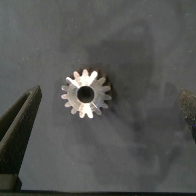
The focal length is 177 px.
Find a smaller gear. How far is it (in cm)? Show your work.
Position in the image: (86, 93)
Opposite edges: (72, 107), (102, 77)
Size in pixels = √((102 - 72)² + (107 - 77)²) = 42 px
True size ≈ 3.6 cm
Depth = focal length × true size / size in pixels = 177 × 3.6 / 42 = 15.2 cm
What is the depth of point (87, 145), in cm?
18.6
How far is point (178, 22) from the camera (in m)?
0.15
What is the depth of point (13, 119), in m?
0.09
